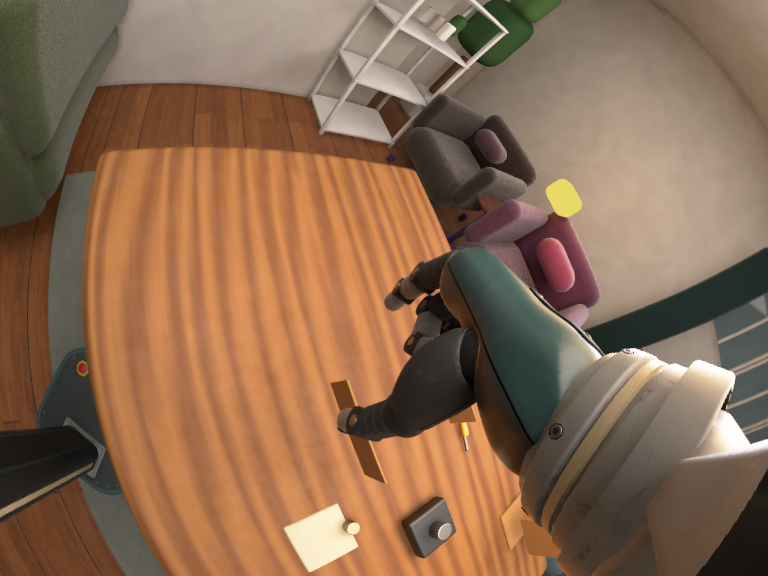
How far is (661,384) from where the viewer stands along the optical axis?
4.1 cm

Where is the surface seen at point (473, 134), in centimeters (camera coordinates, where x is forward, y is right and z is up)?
(218.8, 75.7, 129.8)

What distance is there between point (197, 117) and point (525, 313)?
80.26 inches

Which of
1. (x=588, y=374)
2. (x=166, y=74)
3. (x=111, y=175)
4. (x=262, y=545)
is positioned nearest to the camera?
(x=588, y=374)

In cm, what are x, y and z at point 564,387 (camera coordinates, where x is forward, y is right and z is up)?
(6.2, 4.6, -2.5)

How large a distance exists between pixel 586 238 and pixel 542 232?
1107 mm

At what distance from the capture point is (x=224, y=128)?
144.7cm

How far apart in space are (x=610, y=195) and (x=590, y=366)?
3127mm

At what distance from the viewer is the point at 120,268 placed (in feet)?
1.050

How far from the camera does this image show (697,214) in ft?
4.895

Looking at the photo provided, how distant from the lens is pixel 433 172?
1869mm

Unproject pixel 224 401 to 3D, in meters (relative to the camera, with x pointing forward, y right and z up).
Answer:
(0.357, -0.227, -0.161)

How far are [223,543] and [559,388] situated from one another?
0.474m

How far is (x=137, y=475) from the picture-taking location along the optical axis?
237 millimetres

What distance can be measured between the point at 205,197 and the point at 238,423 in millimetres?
382

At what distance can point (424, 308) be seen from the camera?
183 mm

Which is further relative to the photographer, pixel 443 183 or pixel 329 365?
pixel 443 183

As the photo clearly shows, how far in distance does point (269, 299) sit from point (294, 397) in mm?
162

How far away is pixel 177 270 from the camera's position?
1.241 feet

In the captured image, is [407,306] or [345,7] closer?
[407,306]

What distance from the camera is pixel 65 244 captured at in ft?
2.404

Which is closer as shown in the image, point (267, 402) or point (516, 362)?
point (516, 362)

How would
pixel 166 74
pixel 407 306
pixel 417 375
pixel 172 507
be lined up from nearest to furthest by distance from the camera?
pixel 417 375 < pixel 172 507 < pixel 407 306 < pixel 166 74
